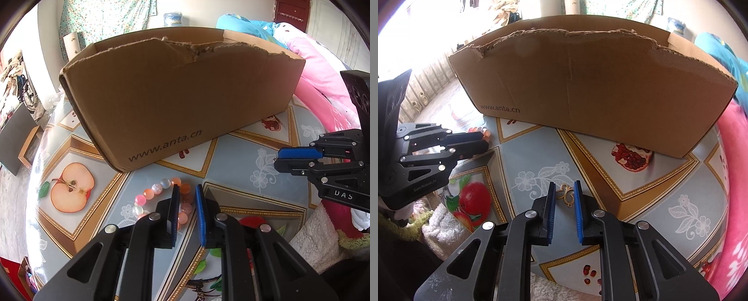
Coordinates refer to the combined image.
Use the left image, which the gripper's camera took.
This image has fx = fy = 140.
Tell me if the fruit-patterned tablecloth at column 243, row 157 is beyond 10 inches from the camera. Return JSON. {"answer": false}
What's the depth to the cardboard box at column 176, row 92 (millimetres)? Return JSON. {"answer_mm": 90}
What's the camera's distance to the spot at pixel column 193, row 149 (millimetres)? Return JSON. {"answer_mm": 158}
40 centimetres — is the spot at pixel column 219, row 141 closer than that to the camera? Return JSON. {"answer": true}
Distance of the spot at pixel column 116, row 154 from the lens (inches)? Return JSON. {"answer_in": 4.3}
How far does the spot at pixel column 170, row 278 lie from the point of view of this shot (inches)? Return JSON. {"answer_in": 3.3}
